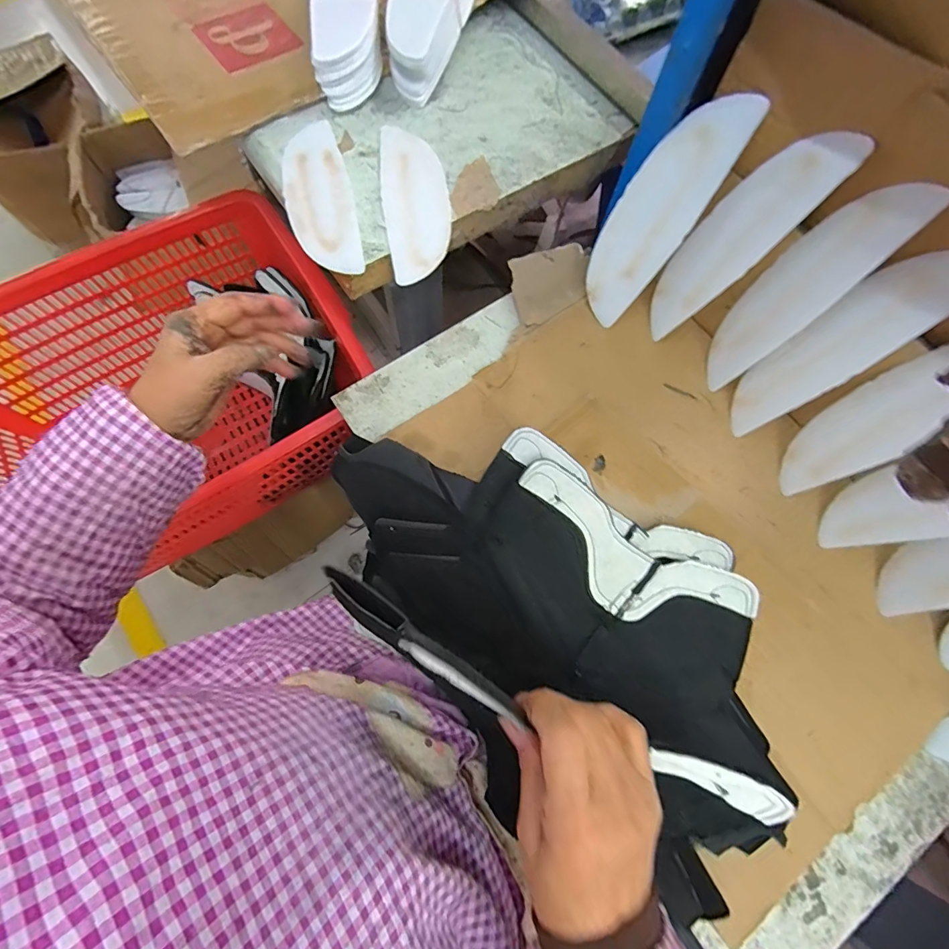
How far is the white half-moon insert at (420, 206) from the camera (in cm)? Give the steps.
Opposite edges: (390, 125), (416, 283)
True size ≈ 17.6 cm
Apparent size = sqrt((416 - 390)^2 + (283 - 125)^2) = 160 px
Focal length ≈ 460 px
Distance from the camera = focal length * true size / apparent size = 460 * 17.6 / 160 = 50.6 cm
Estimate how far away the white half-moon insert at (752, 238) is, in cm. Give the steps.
Opposite edges: (650, 333), (862, 134)
True size ≈ 28.0 cm
Apparent size = sqrt((862 - 650)^2 + (333 - 134)^2) = 291 px
Distance from the camera = focal length * true size / apparent size = 460 * 28.0 / 291 = 44.3 cm
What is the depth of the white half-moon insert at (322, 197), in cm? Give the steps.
Opposite edges: (311, 123), (341, 274)
True size ≈ 16.7 cm
Apparent size = sqrt((341 - 311)^2 + (274 - 123)^2) = 154 px
Distance from the camera = focal length * true size / apparent size = 460 * 16.7 / 154 = 49.9 cm
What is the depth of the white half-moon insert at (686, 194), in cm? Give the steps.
Opposite edges: (754, 94), (600, 325)
True size ≈ 27.7 cm
Apparent size = sqrt((754 - 600)^2 + (325 - 94)^2) = 278 px
Distance from the camera = focal length * true size / apparent size = 460 * 27.7 / 278 = 45.8 cm
